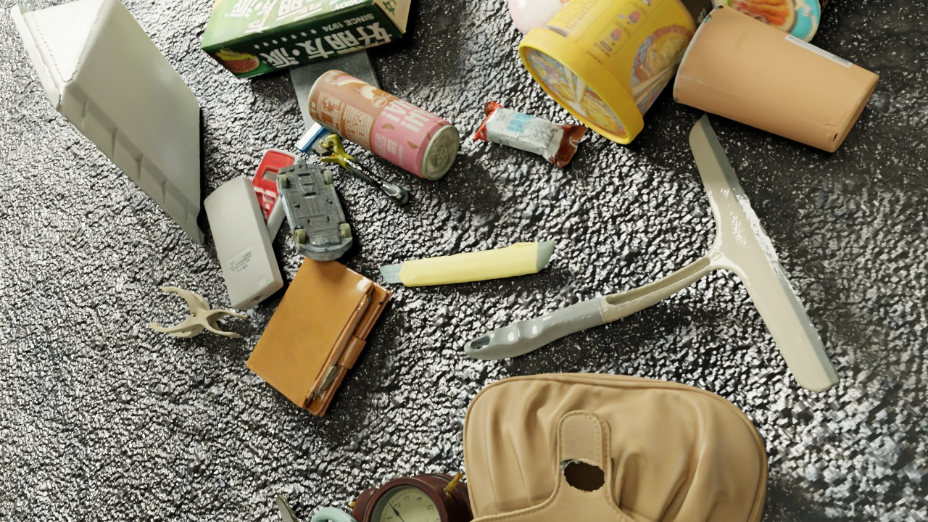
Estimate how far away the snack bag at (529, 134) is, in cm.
59.5
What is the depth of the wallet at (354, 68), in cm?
71.9
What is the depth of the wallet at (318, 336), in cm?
62.3
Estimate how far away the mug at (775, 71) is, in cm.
49.5
